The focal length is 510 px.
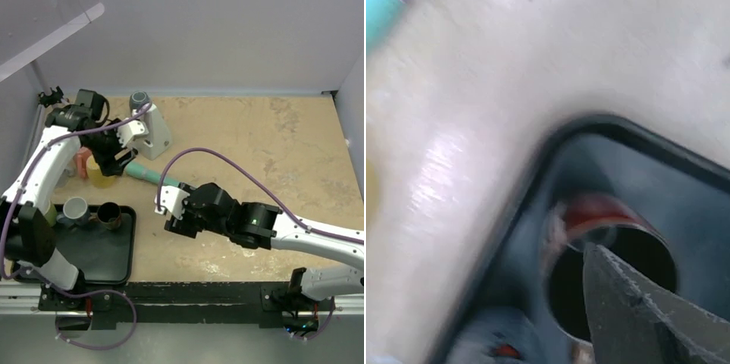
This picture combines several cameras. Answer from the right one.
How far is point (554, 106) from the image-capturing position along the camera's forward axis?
0.304 meters

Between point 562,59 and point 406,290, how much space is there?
181 mm

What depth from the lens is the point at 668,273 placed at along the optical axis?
0.815ft

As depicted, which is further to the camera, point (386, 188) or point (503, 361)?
point (386, 188)

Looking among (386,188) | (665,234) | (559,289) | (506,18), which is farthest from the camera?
(665,234)

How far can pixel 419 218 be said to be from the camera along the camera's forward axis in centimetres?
31.8

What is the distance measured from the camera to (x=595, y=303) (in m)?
0.134

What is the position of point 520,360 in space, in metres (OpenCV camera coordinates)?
(-0.015, 0.094, 0.268)

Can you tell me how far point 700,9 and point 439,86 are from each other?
157 mm

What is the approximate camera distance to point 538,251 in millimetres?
328

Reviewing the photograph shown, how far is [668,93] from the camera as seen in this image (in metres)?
0.308

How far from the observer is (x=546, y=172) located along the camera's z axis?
31.2 cm

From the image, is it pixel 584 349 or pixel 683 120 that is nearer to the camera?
pixel 584 349

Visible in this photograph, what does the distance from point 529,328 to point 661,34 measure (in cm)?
19.4

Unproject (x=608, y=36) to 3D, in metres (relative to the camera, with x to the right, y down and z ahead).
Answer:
(0.034, -0.084, 0.295)

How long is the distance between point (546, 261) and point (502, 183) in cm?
8.3

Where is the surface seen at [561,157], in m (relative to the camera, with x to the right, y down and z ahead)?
(0.007, -0.015, 0.312)

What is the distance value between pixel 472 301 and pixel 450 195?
6.8 centimetres

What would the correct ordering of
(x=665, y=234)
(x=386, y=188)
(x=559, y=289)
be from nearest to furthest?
1. (x=559, y=289)
2. (x=386, y=188)
3. (x=665, y=234)

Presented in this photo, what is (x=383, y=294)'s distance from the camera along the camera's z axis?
0.331 metres

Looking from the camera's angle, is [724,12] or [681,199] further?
[681,199]

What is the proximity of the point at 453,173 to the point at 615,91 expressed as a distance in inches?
4.34

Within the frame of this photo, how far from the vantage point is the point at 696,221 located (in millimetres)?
332
